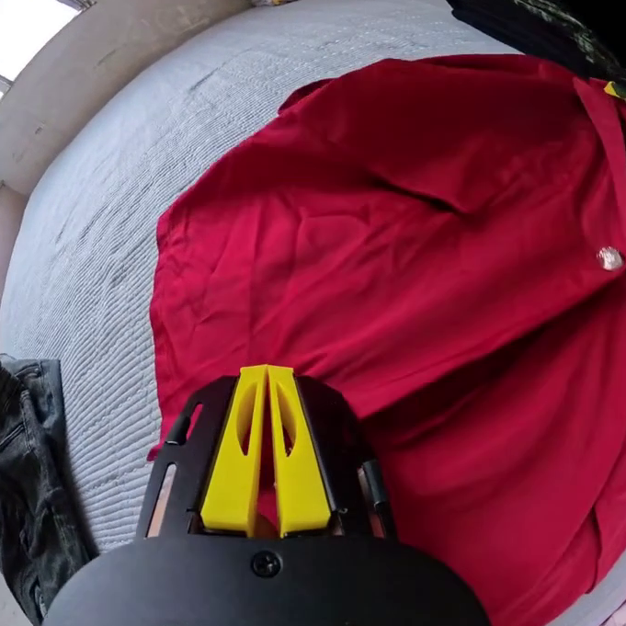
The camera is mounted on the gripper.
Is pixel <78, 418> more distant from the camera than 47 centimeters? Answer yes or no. No
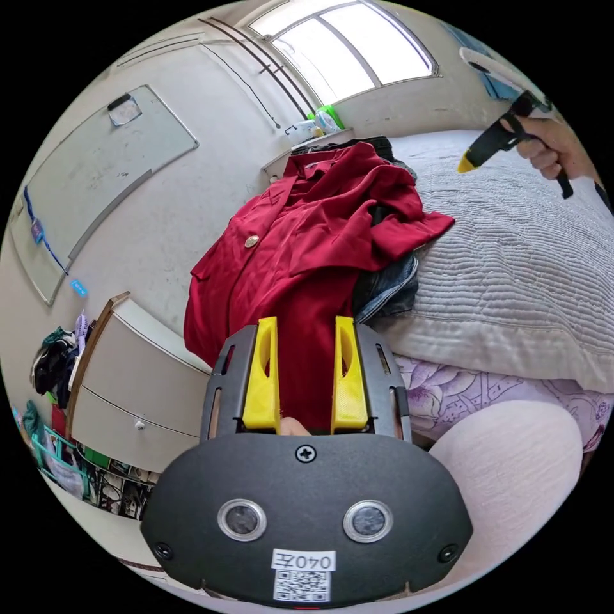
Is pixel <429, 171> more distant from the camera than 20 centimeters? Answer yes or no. Yes
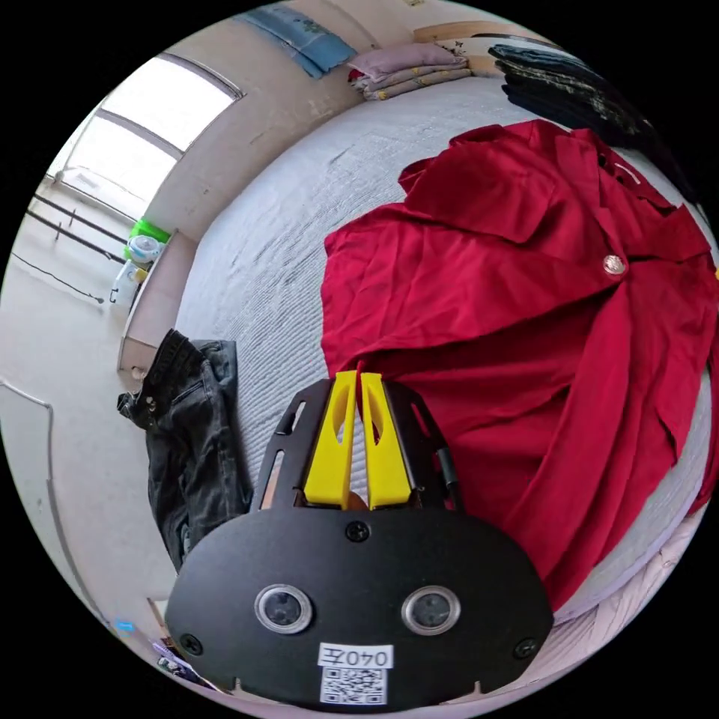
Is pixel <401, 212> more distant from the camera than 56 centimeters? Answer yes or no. No
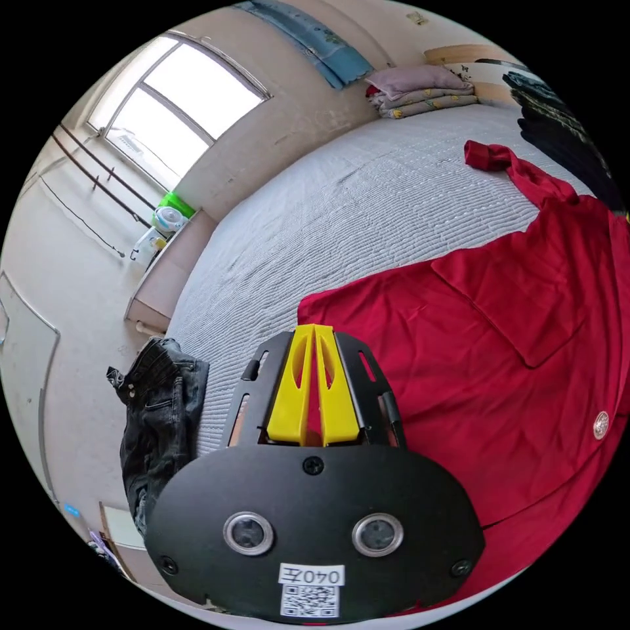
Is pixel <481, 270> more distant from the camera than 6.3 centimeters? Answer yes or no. Yes
